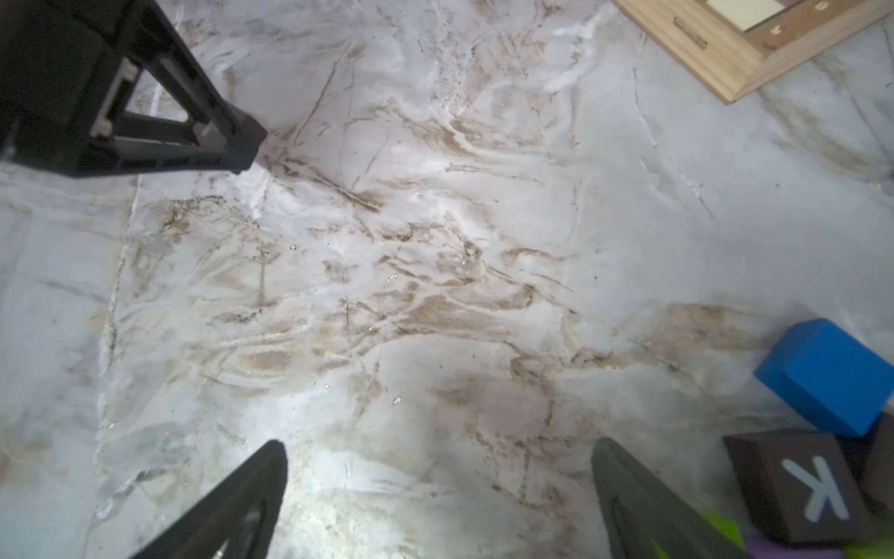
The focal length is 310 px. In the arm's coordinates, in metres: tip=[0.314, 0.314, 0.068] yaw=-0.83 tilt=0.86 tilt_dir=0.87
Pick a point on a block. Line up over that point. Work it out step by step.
Block: pixel (799, 487)
Spot straight below the gripper: (458, 442)
Offset right in the picture ≈ 0.123 m
Offset up in the picture ≈ -0.009 m
Picture right, in the arm's axes = (cos(yaw), sin(yaw)) = (cos(-0.83), sin(-0.83)) = (0.675, -0.738)
Picture up, in the arm's axes = (-sin(yaw), cos(yaw)) = (0.738, 0.675)
Move = offset right * picture right + offset up * picture up = 0.123 * (0.675, -0.738) + (-0.009) * (0.738, 0.675) = (0.076, -0.097) m
Target = tip + move = (0.314, 0.314) + (0.076, -0.097) = (0.390, 0.217) m
Length of the move = sqrt(0.076^2 + (-0.097)^2) = 0.123 m
Lined up before moving (within 0.02 m)? 0.123 >= 0.02, so no
